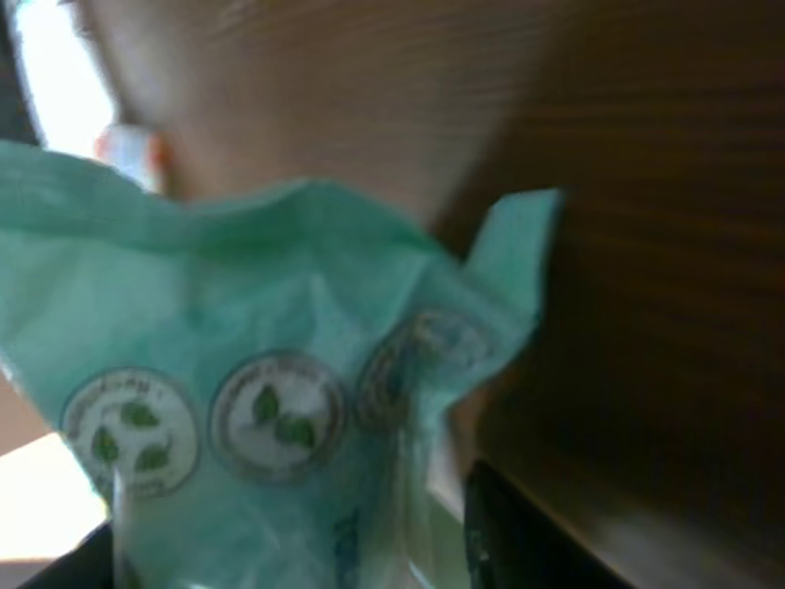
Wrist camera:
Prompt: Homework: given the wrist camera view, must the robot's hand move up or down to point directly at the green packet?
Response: up

